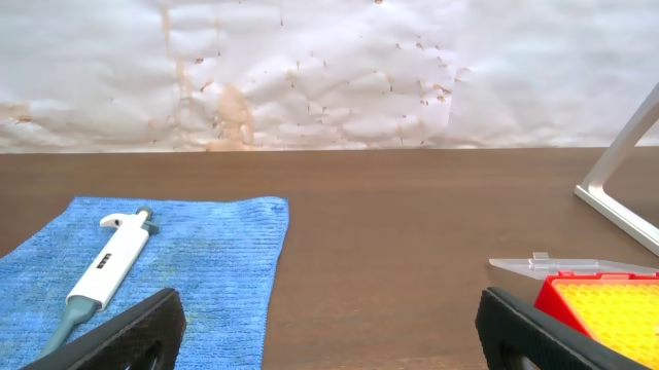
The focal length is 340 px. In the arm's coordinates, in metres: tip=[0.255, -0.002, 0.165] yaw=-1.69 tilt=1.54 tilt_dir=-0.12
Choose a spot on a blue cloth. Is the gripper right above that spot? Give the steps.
Blue cloth: pixel (209, 257)
Spot straight below the gripper: below the image
Gap right in the image ≈ -0.132 m
Gap up in the image ≈ 0.203 m
Image right, in the arm's axes = (cos(yaw), sin(yaw)) = (cos(-1.69), sin(-1.69)) = (-0.119, -0.993)
Image up, in the arm's axes = (-sin(yaw), cos(yaw)) = (0.993, -0.119)
Move = gap right × image right + gap up × image up = -0.132 × (-0.119, -0.993) + 0.203 × (0.993, -0.119) = (0.217, 0.107) m
Target = tip + move = (0.255, -0.002) + (0.217, 0.107) = (0.472, 0.105) m
Distance to move = √(0.217² + 0.107²) = 0.242 m
Lined up (within 0.02 m)? 0.242 ≥ 0.02, so no
